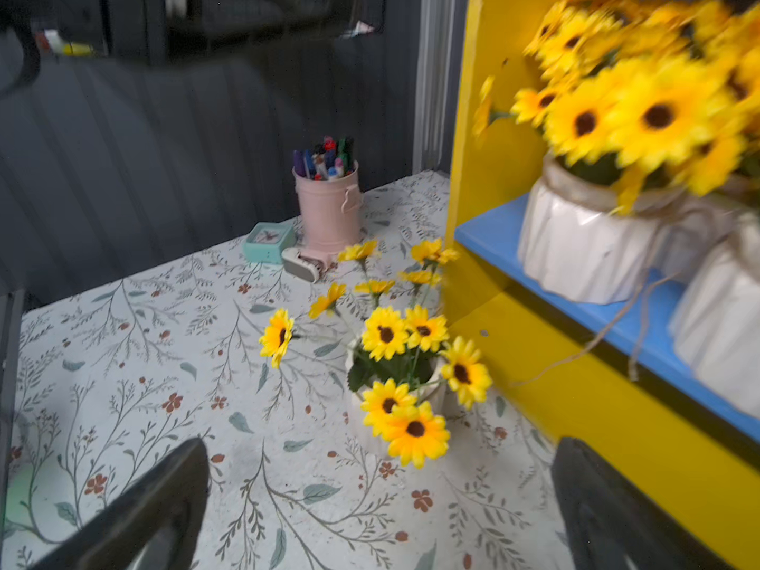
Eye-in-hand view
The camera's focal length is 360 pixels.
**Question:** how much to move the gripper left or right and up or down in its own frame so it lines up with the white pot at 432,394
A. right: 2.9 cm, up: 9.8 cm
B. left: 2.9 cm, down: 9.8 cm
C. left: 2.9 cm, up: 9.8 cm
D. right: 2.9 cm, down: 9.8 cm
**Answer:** D

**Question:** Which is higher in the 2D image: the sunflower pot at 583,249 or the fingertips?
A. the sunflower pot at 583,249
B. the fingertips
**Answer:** A

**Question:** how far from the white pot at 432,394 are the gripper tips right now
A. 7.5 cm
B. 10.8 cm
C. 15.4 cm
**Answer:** C

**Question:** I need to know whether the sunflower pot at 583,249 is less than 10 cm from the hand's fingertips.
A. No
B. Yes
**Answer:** A

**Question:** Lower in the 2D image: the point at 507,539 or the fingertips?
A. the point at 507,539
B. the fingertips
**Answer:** A

